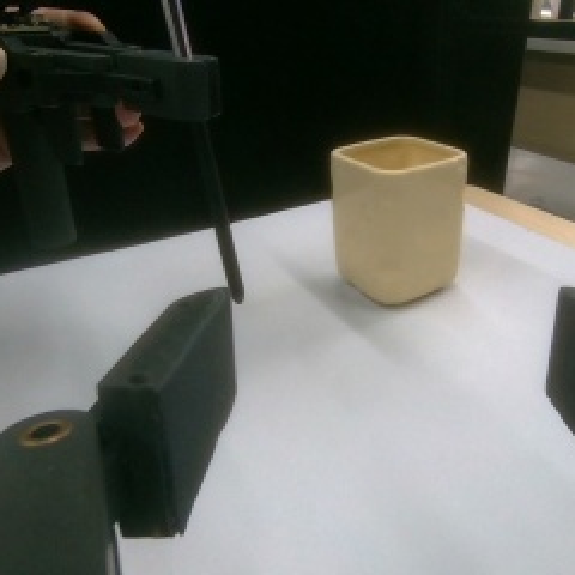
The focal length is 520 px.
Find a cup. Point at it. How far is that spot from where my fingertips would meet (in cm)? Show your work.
Where the fingertips would meet: pixel (385, 317), depth: about 11.2 cm
Cup: pixel (398, 173), depth: about 35.1 cm
Ahead = object depth - fingertip depth = 35.1 - 11.2 = 23.9 cm
Right of the fingertips: about 2.8 cm
Down from the fingertips: about -8.3 cm
Straight-line distance = sqrt(ahead^2 + right^2 + down^2) = sqrt(23.9^2 + 2.8^2 + (-8.3)^2) = 25.5 cm
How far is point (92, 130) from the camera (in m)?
0.270
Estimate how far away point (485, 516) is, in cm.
24.6
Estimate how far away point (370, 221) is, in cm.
37.5
